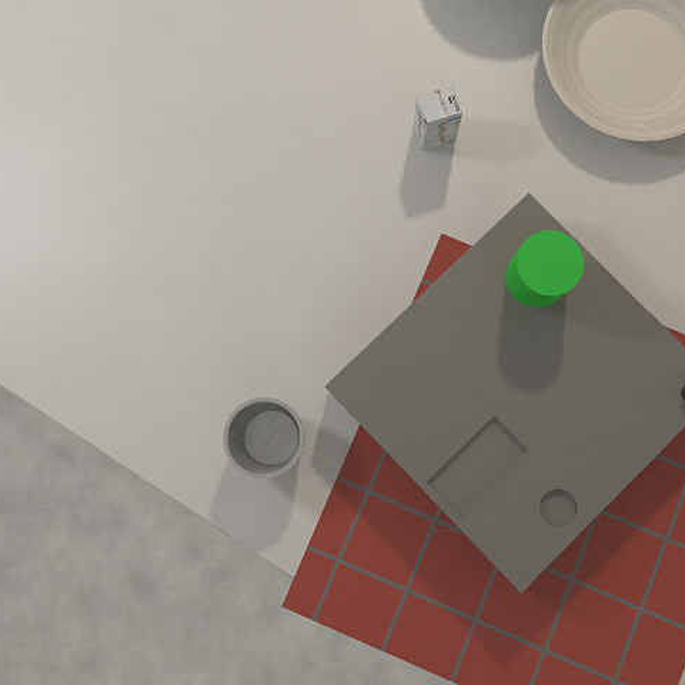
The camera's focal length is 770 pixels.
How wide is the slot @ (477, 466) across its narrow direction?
~1.3 in
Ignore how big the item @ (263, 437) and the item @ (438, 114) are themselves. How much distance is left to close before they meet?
~8.5 in
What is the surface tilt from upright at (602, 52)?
~90°
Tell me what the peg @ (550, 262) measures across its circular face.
~1.7 in
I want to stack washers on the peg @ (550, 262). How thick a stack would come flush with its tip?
~1.7 in
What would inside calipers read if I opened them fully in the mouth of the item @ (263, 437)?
~1.9 in
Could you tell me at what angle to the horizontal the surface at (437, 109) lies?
~0°
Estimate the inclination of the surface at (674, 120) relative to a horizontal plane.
~37°
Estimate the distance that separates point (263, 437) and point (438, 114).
~10.2 in
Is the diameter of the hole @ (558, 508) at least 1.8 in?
Nope
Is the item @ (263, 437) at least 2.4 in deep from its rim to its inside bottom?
Nope
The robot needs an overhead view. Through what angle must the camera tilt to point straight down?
~8°
